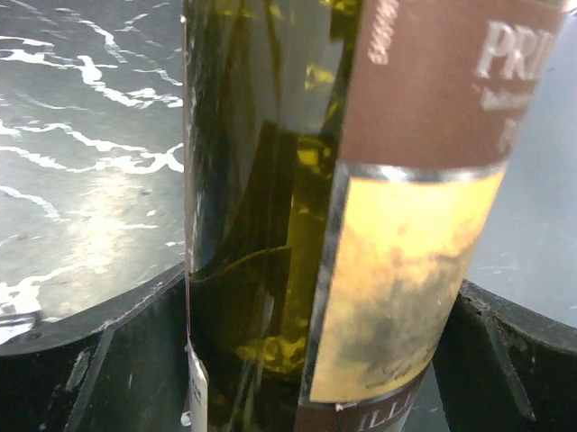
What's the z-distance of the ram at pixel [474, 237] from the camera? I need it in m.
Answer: not in view
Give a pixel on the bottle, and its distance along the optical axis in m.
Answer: [395, 270], 0.08 m
